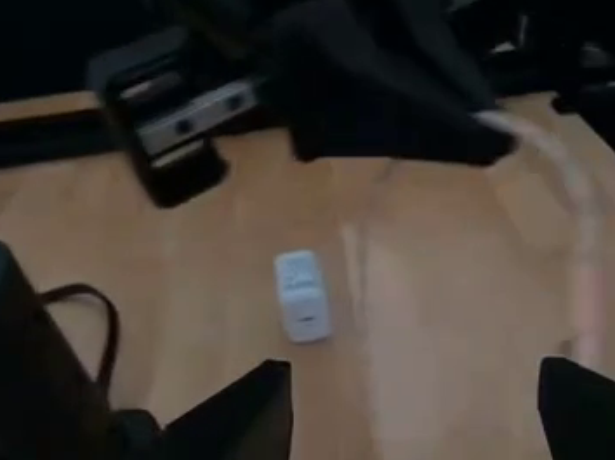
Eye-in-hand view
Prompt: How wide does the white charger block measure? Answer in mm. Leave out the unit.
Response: 29

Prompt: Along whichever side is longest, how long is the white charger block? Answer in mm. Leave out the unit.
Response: 59

